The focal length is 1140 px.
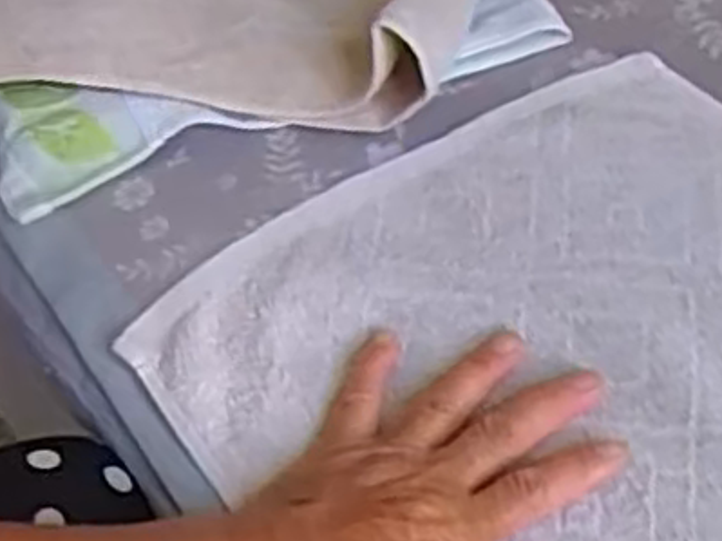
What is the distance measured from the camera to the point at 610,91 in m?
0.60

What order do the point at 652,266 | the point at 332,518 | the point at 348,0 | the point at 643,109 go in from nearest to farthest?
the point at 332,518 → the point at 652,266 → the point at 643,109 → the point at 348,0

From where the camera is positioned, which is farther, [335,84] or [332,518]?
[335,84]

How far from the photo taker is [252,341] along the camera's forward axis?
20.26 inches

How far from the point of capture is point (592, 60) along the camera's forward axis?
63.0 centimetres

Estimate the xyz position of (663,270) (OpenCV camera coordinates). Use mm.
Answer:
(138, 0, 511)

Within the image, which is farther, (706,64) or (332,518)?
(706,64)

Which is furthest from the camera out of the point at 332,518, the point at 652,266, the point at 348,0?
the point at 348,0

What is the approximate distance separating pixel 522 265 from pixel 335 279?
0.09m

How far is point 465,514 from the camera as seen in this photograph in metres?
0.43

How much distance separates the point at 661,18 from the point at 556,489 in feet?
1.06

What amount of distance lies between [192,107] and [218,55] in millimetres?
37

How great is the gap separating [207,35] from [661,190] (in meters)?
0.26

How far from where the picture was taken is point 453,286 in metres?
0.52

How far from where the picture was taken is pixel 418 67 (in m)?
0.57

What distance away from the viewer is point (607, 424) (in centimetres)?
46.8

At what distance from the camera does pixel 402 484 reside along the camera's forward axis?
0.44m

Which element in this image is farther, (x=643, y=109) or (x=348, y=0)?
(x=348, y=0)

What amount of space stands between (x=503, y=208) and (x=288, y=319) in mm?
117

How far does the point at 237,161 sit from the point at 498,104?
14.3 cm

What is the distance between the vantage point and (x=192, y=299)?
20.92 inches

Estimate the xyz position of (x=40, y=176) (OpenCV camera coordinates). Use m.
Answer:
(-0.165, -0.049, 0.597)

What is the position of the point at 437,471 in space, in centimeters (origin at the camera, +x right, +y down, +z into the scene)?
(3.0, 7.7, 44.2)
